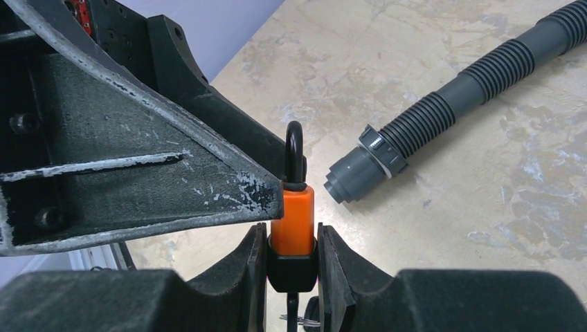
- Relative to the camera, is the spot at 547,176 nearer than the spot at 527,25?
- Yes
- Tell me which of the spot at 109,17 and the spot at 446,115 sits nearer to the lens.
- The spot at 109,17
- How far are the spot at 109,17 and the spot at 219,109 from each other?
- Around 0.066 m
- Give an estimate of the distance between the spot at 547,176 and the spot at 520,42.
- Around 0.146 m
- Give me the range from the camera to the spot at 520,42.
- Around 0.319 m
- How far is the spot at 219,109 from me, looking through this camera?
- Around 0.165 m
